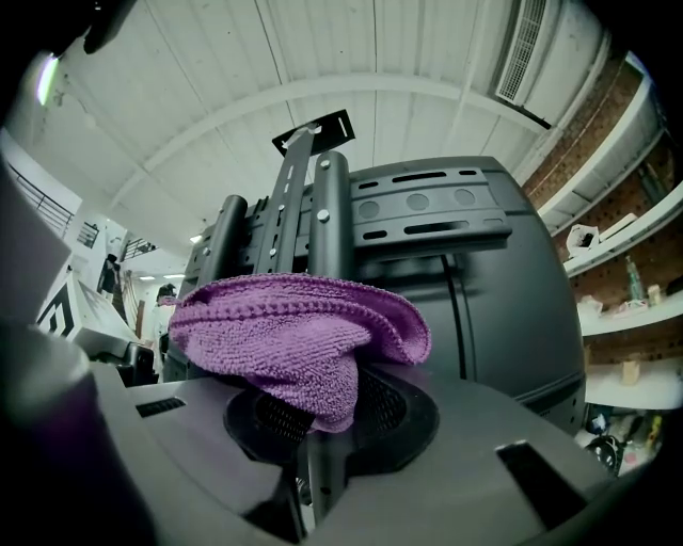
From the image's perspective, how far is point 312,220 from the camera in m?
0.174

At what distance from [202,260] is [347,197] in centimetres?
37.5

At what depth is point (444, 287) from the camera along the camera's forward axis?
0.727 feet

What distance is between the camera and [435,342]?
0.197 m

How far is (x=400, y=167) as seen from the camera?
37.2 centimetres

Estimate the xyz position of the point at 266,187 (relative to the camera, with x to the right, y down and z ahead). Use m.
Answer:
(-0.903, -1.103, 1.781)

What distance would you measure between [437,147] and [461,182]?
1819 mm

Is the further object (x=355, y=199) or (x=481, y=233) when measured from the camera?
(x=355, y=199)

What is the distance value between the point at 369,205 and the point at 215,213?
2.860m

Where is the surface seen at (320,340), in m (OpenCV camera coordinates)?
(-0.008, 0.028, 0.066)

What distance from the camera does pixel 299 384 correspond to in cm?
6.1

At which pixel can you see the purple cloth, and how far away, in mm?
(287, 326), 64 mm

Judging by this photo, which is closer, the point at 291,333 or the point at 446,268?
the point at 291,333

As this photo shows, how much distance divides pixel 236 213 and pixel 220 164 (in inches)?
76.31

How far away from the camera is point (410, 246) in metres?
0.185

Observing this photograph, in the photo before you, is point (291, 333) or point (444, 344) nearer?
point (291, 333)

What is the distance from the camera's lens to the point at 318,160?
0.207 metres

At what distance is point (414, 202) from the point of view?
0.195 m
